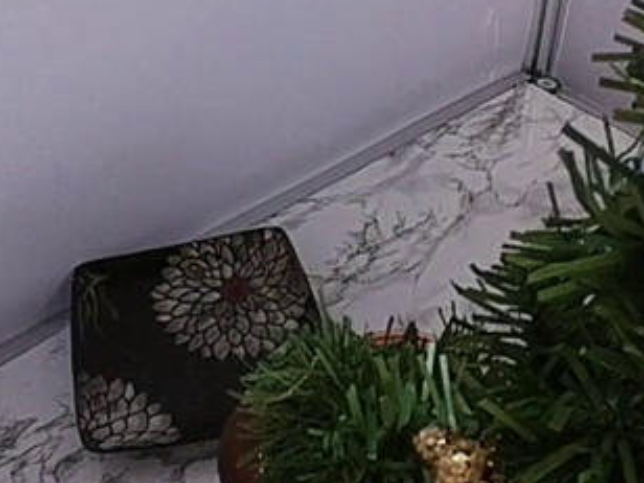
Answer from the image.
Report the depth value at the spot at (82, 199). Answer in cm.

about 56.6 centimeters

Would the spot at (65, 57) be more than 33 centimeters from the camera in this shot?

yes

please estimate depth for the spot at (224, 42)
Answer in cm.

about 57.2 centimeters

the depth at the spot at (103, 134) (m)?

about 0.546 meters

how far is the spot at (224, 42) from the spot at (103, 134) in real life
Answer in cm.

about 12.7 centimeters

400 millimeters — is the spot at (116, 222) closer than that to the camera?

no

